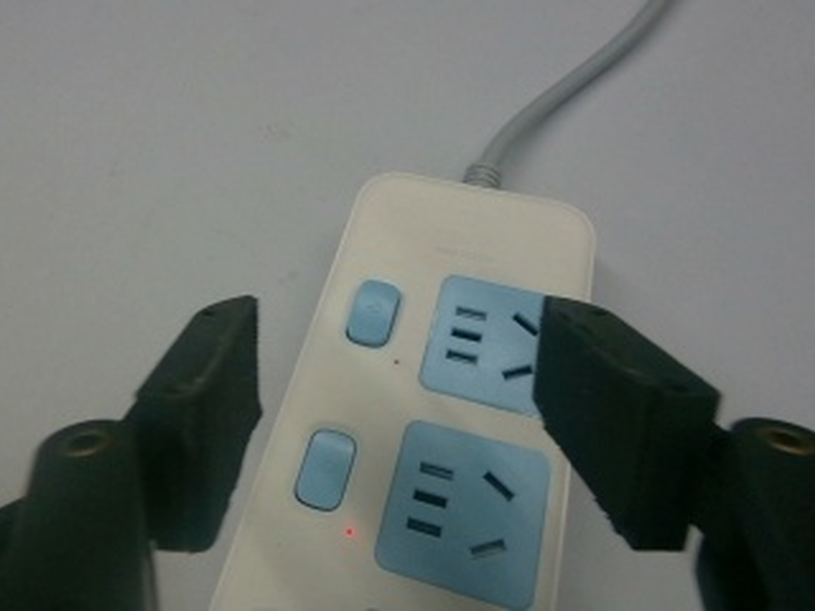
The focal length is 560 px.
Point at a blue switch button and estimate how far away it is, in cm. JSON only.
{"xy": [332, 449], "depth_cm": 13.2}
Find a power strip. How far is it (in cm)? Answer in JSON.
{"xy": [406, 507], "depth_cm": 12.5}
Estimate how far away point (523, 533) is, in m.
0.121
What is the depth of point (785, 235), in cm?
18.5
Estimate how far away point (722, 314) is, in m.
0.174
